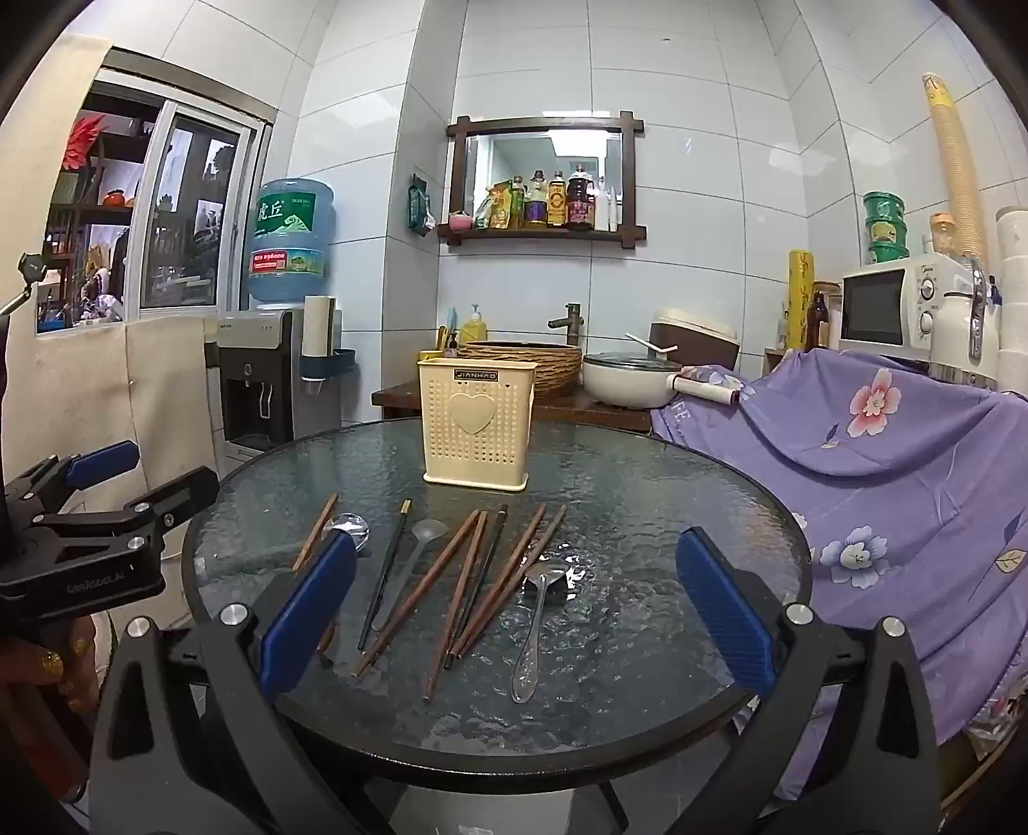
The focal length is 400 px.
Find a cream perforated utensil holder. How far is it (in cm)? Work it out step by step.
Position in the image: (476, 404)
Edges: (422, 419), (529, 427)
Size in pixels = sqrt((529 - 422)^2 + (427 - 419)^2) = 107 px
True size ≈ 13.6 cm
Depth = focal length * true size / size in pixels = 400 * 13.6 / 107 = 50.8 cm
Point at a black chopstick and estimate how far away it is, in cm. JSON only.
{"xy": [405, 509], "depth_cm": 41.6}
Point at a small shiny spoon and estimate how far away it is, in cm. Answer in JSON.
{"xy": [544, 575], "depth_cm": 29.8}
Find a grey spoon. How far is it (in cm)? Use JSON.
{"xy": [426, 532], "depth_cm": 37.0}
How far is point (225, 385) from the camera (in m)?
1.002
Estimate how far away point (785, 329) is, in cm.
116.5
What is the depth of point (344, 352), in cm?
109.5
